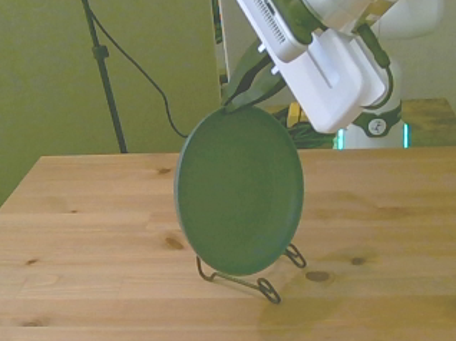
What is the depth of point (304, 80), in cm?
53.2
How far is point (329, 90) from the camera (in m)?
0.518
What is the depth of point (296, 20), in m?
0.529
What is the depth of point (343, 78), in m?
0.506
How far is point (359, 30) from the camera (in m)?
0.501
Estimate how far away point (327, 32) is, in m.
0.506
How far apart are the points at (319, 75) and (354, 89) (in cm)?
4.1
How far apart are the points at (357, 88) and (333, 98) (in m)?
0.027
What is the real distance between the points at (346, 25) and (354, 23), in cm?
0.8
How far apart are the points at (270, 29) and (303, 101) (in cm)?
7.8
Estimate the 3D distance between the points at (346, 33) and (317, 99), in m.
0.064
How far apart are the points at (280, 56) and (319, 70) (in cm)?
4.7
